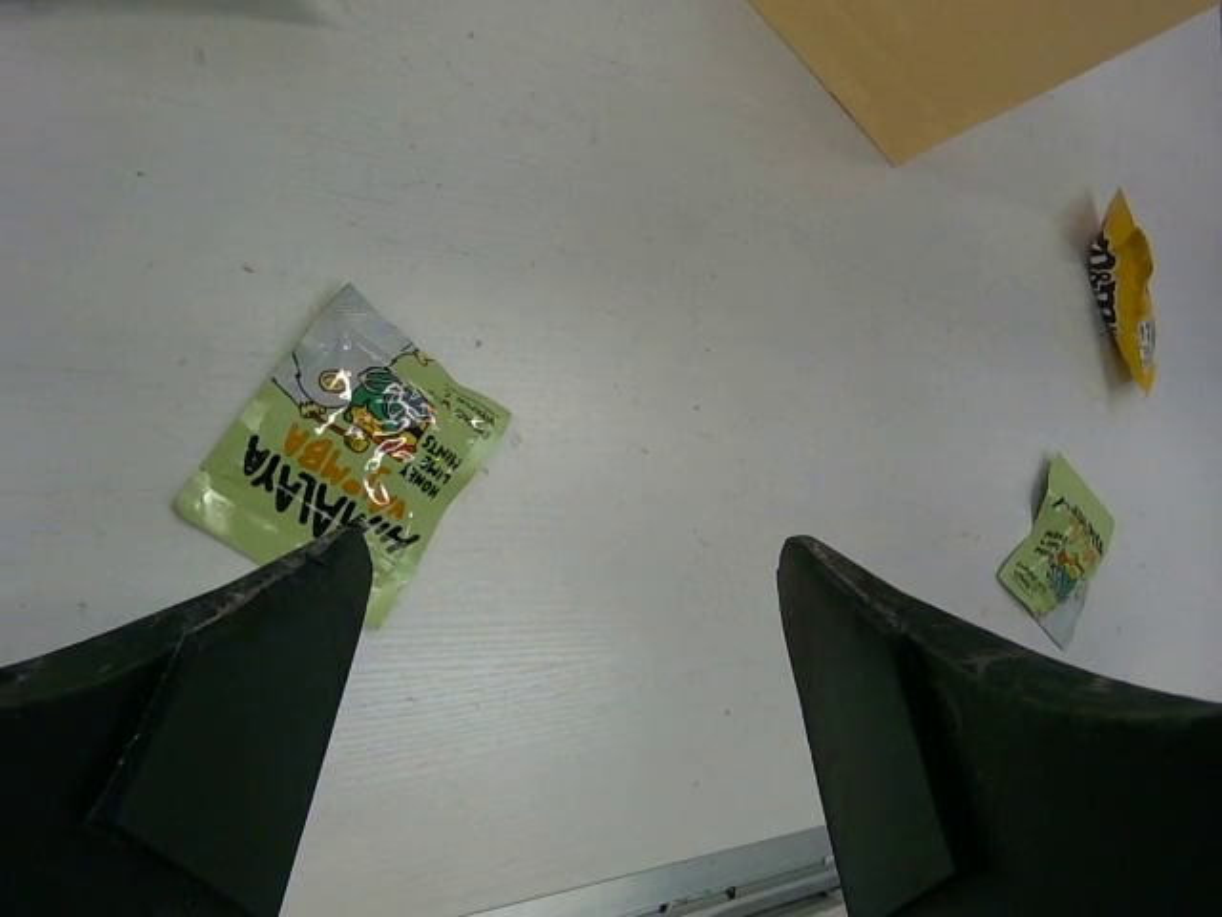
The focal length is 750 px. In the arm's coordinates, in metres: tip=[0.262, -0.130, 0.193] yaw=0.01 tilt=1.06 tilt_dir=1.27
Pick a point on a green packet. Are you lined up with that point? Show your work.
Green packet: pixel (358, 434)
Going straight down, the gripper lands at: (374, 543)
Gap right in the picture ≈ -0.010 m
Gap up in the picture ≈ 0.044 m
Picture right, in the arm's axes = (cos(yaw), sin(yaw)) = (cos(0.01), sin(0.01)) = (1.000, 0.010)
Picture up, in the arm's axes = (-sin(yaw), cos(yaw)) = (-0.010, 1.000)
Move = gap right · picture right + gap up · picture up = -0.010 · (1.000, 0.010) + 0.044 · (-0.010, 1.000) = (-0.010, 0.044) m
New position = tip + move = (0.262, -0.130) + (-0.010, 0.044) = (0.252, -0.086) m
Length of the move = √((-0.010)² + 0.044²) = 0.045 m
Lined up (within 0.02 m)? 0.045 ≥ 0.02, so no
